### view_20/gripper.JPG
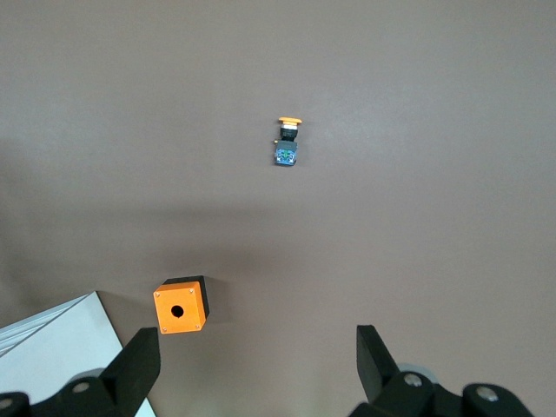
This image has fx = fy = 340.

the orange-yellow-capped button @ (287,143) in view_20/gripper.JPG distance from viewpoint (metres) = 0.553
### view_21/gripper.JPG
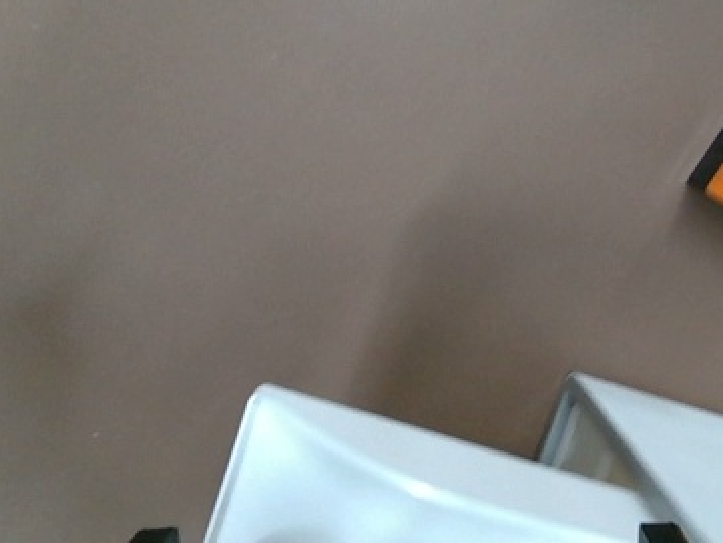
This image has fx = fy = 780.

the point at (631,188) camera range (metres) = 0.459
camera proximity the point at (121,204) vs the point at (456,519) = point at (456,519)
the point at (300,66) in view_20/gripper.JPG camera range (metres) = 0.561
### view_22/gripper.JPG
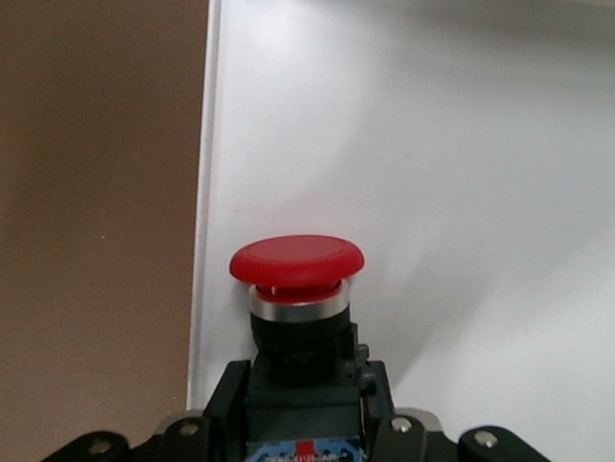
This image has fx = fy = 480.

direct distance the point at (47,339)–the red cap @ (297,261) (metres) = 0.259
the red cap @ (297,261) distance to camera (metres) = 0.129
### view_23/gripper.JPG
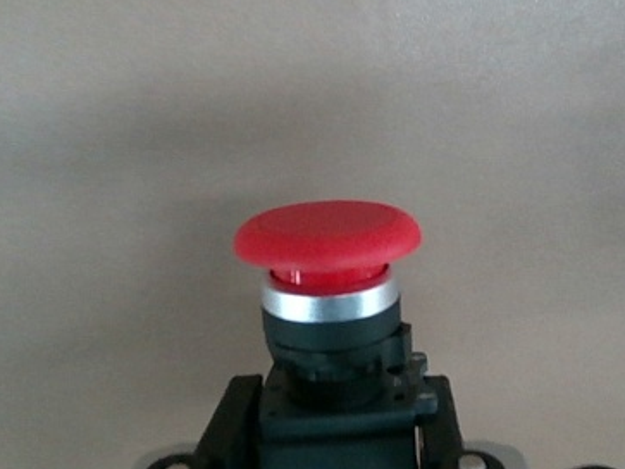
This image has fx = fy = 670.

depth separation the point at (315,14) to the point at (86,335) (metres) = 0.043
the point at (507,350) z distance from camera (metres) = 0.269
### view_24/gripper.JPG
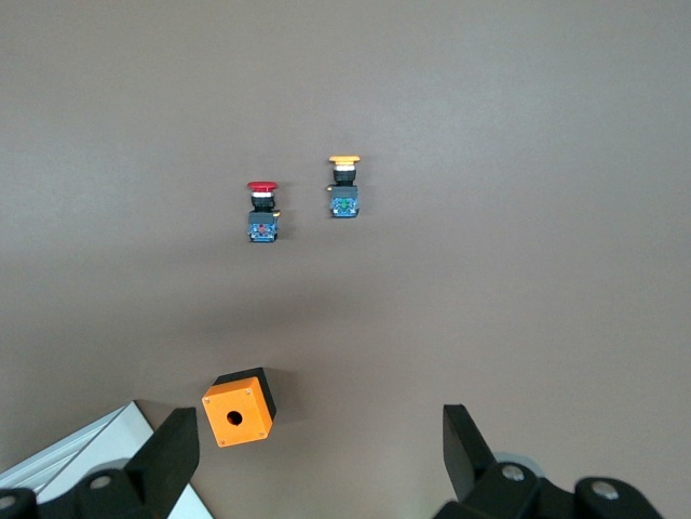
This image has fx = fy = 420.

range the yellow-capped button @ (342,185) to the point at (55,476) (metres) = 0.471
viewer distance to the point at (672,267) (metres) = 0.556
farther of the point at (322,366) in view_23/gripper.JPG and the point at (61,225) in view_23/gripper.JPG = point at (61,225) in view_23/gripper.JPG
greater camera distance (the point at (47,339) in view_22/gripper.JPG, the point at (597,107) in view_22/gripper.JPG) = point at (47,339) in view_22/gripper.JPG
